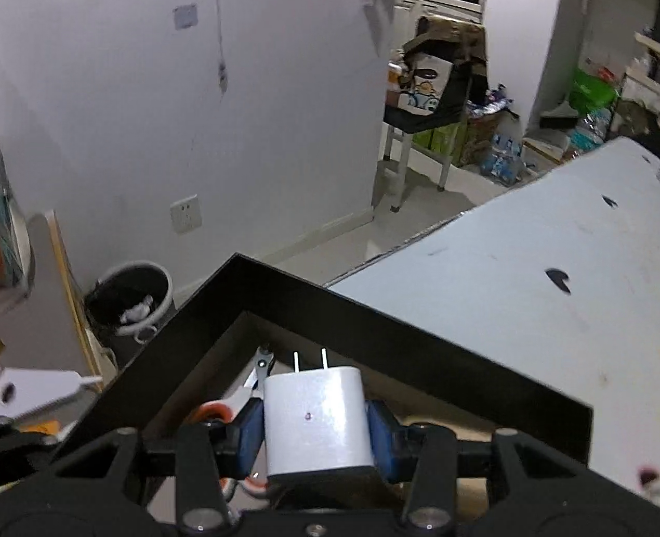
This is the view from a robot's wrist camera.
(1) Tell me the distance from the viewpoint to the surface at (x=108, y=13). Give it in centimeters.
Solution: 57.4 cm
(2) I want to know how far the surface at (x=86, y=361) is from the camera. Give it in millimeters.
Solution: 443 mm
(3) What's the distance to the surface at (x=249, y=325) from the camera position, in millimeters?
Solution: 221 mm
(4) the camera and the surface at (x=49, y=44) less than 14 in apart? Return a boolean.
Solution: false
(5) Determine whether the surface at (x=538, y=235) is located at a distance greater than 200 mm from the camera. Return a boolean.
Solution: true
